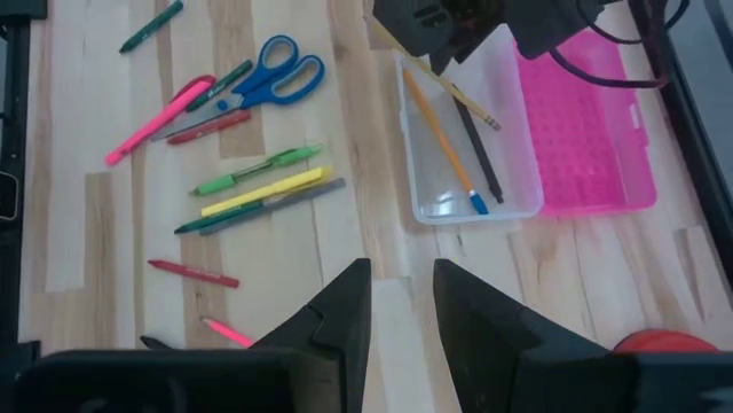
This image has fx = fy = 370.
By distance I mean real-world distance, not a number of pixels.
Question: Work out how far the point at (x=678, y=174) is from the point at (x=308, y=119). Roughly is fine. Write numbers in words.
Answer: four hundred forty-one millimetres

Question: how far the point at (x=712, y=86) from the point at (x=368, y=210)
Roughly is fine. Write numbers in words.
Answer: one thousand nine hundred ninety millimetres

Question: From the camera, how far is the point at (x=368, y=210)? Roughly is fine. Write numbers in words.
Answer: three hundred eighty-nine millimetres

